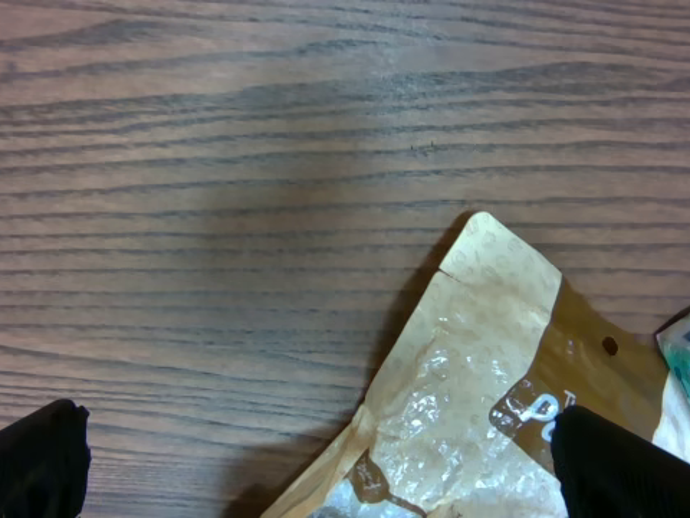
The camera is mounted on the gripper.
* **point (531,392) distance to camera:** 162 mm
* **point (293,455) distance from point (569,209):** 151 mm
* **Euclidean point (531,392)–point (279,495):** 118 mm
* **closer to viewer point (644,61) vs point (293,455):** point (644,61)
